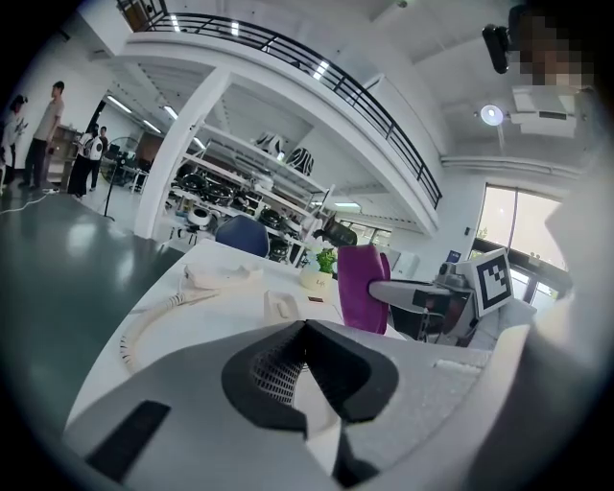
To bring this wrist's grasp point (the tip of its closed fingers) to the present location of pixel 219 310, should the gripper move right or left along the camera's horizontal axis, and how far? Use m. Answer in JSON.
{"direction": "left", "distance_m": 0.166}

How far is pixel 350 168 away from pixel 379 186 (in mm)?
784

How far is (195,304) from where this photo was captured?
0.210 m

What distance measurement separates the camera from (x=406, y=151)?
2399 mm

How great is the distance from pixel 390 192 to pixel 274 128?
8.951 ft

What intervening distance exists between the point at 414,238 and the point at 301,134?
153.67 inches

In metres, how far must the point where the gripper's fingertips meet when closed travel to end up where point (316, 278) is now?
0.414

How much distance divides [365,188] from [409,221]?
5.742 feet

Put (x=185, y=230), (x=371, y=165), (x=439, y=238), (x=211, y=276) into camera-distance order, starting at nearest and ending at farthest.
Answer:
(x=211, y=276) → (x=185, y=230) → (x=371, y=165) → (x=439, y=238)

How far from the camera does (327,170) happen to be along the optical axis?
10.939 feet

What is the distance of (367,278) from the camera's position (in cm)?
19.0

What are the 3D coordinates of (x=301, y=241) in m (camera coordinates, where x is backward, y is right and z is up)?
(-2.170, -0.057, 0.095)

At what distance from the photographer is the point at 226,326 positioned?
0.206 metres

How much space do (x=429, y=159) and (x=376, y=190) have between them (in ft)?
6.246

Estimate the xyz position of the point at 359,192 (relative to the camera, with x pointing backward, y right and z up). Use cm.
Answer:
(-351.5, 139.5, 143.9)

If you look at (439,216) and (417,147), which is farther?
(439,216)

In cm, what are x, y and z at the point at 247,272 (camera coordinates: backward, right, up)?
(-34.9, -14.7, -6.4)

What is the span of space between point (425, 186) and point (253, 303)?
4348 mm

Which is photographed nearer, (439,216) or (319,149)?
(319,149)

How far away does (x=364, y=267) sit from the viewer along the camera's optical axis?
193mm

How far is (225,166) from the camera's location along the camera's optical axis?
15.846 ft

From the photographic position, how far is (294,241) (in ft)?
6.742

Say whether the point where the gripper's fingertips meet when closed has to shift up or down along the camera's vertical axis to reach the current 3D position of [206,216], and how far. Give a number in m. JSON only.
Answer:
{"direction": "up", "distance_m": 0.471}

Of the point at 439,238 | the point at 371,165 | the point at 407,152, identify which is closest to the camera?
the point at 371,165

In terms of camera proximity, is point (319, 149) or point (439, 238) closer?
point (319, 149)

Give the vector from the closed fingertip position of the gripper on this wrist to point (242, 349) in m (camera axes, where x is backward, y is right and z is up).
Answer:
(0.052, -0.038, 0.004)

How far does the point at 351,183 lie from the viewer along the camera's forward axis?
3.528 meters
